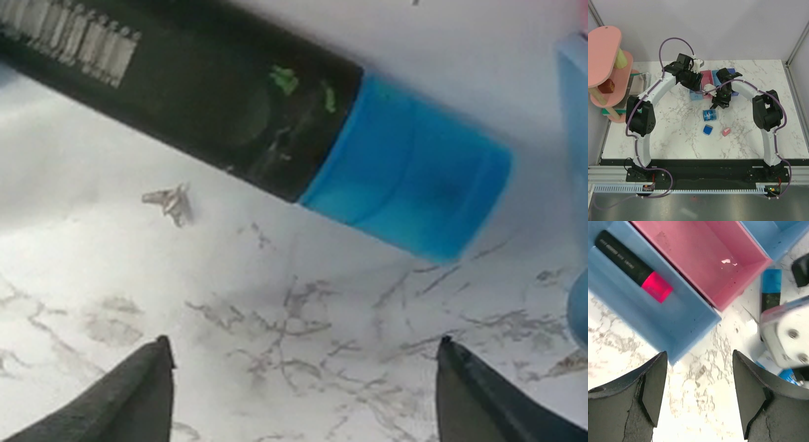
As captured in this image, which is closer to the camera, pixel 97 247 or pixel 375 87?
pixel 375 87

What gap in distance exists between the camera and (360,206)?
0.445 ft

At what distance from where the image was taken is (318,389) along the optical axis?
177mm

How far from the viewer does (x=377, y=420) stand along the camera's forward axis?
183 millimetres

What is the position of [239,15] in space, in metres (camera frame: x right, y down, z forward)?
(-0.009, -0.033, 0.126)

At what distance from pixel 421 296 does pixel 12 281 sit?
0.09 m

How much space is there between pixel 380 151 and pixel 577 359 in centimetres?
8.1

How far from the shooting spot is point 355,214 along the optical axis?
13.7 cm

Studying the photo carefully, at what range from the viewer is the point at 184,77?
0.12 meters

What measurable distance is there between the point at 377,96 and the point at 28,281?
0.270 feet

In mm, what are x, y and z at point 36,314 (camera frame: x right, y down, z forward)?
(-55, 20, 164)

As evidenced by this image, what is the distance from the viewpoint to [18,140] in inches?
5.71

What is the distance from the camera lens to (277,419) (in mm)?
181

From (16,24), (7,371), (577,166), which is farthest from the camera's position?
(7,371)

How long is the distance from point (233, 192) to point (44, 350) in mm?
57

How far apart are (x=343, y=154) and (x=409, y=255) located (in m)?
0.04

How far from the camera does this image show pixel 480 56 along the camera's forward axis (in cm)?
14.0

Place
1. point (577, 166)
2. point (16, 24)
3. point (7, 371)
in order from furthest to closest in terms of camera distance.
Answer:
point (7, 371) > point (577, 166) > point (16, 24)

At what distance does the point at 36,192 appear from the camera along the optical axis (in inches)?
5.92

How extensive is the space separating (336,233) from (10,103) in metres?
0.07

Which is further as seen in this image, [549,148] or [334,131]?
[549,148]

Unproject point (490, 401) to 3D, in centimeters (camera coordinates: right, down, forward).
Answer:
(2.8, 2.6, 11.0)

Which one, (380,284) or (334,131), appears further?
(380,284)
